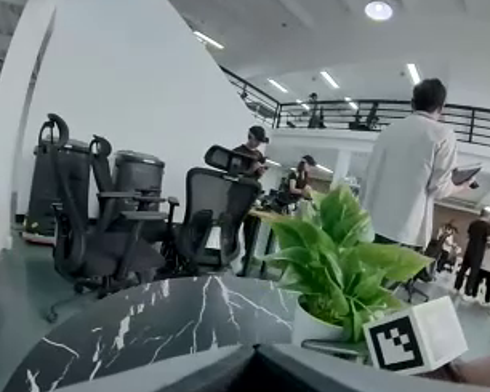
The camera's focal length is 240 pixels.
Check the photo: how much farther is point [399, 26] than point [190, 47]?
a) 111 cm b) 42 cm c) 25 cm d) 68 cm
a
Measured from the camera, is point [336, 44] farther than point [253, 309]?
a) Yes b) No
a
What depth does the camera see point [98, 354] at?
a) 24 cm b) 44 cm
a
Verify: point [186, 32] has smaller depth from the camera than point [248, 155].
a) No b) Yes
a
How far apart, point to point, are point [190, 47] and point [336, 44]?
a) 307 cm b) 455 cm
b
